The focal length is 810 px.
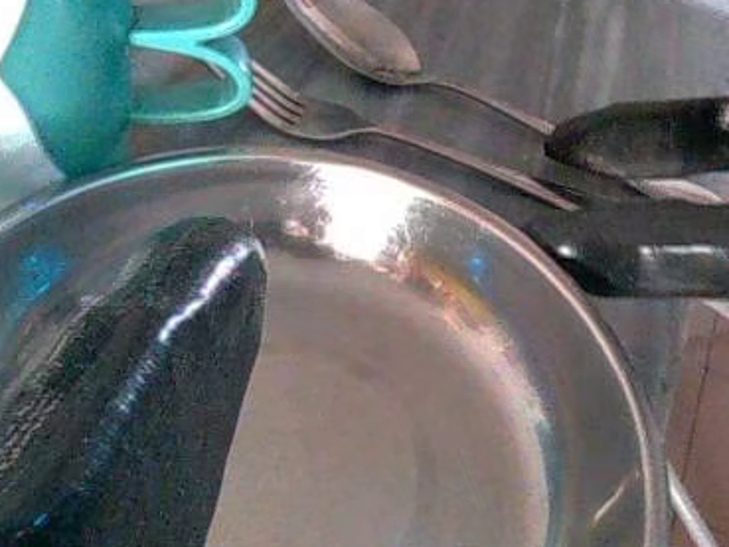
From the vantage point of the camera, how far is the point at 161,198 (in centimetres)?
21.1

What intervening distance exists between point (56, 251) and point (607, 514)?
5.56 inches

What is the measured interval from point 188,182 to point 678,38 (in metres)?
0.33

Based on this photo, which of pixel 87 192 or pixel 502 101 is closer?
pixel 87 192

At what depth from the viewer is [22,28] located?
17.0 cm

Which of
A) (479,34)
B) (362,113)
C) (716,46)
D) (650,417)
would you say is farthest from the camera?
(716,46)

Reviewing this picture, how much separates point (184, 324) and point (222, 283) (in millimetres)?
11

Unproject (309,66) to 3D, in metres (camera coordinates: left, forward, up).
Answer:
(0.021, 0.310, 0.081)

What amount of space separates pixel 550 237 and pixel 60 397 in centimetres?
17.5

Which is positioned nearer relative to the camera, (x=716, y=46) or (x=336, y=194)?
(x=336, y=194)

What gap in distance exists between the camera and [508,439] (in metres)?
0.20

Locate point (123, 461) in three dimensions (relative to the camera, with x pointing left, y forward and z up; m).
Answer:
(0.018, 0.065, -0.014)

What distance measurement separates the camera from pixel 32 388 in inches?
2.69

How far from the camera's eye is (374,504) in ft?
0.62

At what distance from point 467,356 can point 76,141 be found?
0.11 meters

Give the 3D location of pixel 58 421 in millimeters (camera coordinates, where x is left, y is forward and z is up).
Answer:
(23, 65, -11)

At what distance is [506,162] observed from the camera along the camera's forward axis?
0.29m

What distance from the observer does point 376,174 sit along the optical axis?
22.4 cm

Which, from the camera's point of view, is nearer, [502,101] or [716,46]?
[502,101]

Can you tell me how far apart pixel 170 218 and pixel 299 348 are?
4.7cm

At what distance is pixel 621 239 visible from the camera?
21.4cm

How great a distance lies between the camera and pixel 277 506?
0.18 metres

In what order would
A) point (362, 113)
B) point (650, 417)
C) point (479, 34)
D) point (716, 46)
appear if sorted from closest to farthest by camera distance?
point (650, 417) < point (362, 113) < point (479, 34) < point (716, 46)
